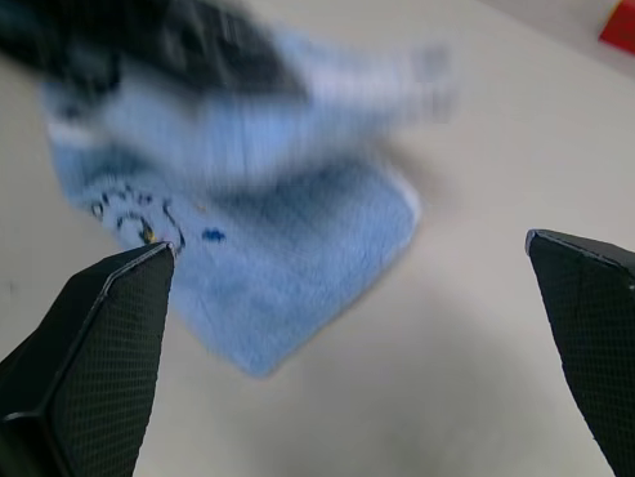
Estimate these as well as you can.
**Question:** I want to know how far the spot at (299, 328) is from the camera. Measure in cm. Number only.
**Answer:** 21.5

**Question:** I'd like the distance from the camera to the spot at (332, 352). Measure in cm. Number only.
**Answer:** 21.3

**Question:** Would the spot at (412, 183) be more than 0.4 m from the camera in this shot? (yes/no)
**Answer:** No.

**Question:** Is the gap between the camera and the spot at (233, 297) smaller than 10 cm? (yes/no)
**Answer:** No.

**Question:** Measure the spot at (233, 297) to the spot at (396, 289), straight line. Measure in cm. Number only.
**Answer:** 7.5

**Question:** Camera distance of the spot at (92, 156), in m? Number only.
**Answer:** 0.245

